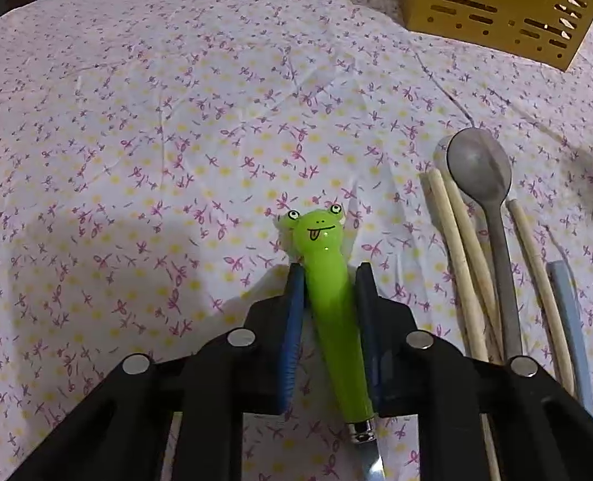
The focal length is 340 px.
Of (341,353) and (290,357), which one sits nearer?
(290,357)

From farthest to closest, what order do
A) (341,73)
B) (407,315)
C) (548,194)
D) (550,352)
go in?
1. (341,73)
2. (548,194)
3. (550,352)
4. (407,315)

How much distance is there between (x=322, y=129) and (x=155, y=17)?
17.2cm

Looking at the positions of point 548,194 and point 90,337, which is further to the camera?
point 548,194

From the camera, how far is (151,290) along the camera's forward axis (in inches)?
4.97

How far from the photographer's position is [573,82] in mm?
189

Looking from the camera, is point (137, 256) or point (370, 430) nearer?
point (370, 430)

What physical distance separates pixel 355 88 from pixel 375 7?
105mm

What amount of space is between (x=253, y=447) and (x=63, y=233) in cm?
12.1

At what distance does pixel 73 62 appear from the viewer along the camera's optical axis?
18.7 centimetres

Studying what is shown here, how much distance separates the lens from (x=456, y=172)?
14.4 cm

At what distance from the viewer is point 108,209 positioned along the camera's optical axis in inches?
5.51

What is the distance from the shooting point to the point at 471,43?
0.20m

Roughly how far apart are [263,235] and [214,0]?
202 mm

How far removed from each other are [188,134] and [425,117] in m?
0.12

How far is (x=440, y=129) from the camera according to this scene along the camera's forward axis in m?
0.16

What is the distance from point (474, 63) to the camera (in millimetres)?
185

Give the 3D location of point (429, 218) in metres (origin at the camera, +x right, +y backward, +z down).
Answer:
(0.057, -0.140, -0.009)

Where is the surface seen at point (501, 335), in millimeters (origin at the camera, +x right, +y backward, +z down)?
(79, -115, 40)

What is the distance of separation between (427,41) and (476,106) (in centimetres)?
6.6

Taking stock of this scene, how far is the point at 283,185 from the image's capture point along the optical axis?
0.15 metres

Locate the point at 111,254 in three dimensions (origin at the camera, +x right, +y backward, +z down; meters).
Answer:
(-0.078, -0.131, 0.008)

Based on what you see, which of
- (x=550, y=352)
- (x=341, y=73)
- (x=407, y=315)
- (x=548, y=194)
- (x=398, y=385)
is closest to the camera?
(x=398, y=385)
